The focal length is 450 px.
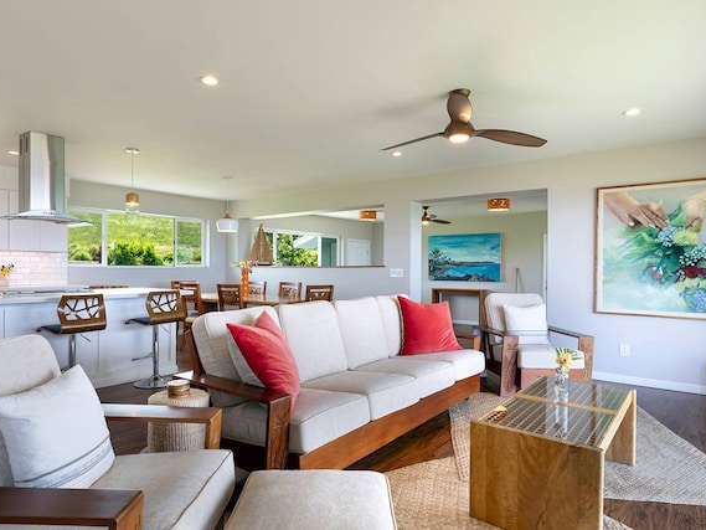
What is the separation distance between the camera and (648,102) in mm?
3522

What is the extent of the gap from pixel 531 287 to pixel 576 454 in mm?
7839

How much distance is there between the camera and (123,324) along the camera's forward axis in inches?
180

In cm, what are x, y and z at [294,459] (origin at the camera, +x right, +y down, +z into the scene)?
(-27, 91, 210)

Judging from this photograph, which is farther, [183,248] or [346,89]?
[183,248]

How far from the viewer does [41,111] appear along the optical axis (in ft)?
11.9

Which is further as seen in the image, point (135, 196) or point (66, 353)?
point (135, 196)

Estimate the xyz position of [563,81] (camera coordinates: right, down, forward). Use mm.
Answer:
(1439, -1256, 3144)

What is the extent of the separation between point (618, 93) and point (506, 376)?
2.44 meters

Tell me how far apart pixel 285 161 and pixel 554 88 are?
10.4ft

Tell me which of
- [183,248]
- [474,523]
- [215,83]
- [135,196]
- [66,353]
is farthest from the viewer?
[183,248]

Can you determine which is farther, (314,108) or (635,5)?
(314,108)

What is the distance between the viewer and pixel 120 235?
7.33 m

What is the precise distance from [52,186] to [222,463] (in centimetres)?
402

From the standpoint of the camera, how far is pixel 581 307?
16.3ft

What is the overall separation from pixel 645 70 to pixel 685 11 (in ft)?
2.30

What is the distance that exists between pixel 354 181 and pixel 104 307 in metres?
3.89

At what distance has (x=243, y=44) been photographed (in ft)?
8.47

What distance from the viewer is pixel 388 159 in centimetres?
533

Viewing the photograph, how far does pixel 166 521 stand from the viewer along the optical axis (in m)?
1.27

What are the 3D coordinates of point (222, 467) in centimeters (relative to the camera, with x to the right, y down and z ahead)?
(-48, 74, 164)

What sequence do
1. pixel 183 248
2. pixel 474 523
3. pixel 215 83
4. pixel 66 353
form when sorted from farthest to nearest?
pixel 183 248 → pixel 66 353 → pixel 215 83 → pixel 474 523

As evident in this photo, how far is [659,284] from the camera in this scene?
15.0 ft
